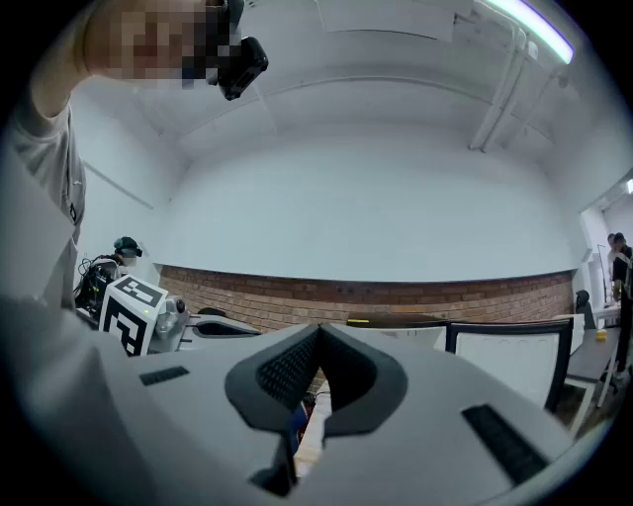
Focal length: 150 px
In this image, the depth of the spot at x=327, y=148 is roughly 1.16 meters.
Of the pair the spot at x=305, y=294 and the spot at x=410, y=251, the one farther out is the spot at x=305, y=294.
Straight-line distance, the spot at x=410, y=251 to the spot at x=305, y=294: 0.73 meters.
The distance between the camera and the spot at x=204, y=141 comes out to 1.45 meters.
